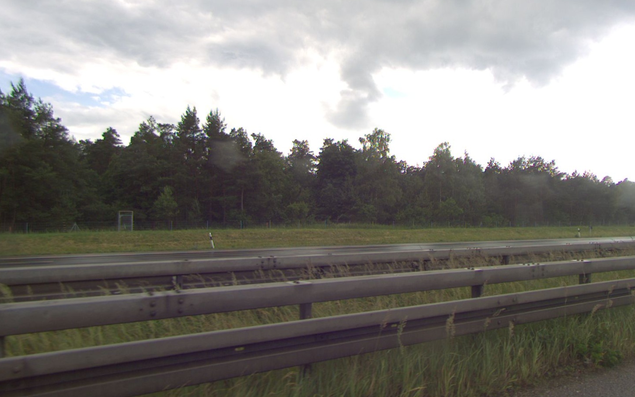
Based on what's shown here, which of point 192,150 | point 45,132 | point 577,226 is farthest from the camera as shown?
point 577,226

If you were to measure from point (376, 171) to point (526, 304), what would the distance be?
59775mm

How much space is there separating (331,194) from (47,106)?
34907mm

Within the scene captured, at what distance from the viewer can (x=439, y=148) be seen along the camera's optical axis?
69.3m

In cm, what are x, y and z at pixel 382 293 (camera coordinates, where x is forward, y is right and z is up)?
(369, 56, -79)

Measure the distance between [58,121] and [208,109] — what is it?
1642cm

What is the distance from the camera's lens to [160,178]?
48165mm

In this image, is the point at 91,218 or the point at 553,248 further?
the point at 91,218

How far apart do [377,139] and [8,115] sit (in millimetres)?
43495

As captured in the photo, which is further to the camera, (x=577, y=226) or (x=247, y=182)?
(x=577, y=226)

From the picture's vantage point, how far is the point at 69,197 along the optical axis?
44.9 m

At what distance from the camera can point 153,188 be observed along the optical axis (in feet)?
155

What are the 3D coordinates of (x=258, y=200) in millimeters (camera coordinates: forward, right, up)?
(50727, -6868, -200)

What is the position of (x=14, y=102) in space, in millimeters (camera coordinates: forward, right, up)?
(42522, -29282, 8928)

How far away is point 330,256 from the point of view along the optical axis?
6161mm

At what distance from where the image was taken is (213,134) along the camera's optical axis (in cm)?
5222

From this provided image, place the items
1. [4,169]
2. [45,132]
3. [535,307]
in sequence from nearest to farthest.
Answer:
[535,307], [4,169], [45,132]

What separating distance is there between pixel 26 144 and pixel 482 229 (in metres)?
48.5

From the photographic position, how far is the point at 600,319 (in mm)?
4947

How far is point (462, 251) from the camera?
269 inches

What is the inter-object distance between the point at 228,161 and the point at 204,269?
148 ft

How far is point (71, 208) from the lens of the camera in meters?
42.5

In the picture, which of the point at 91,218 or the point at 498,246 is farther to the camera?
the point at 91,218
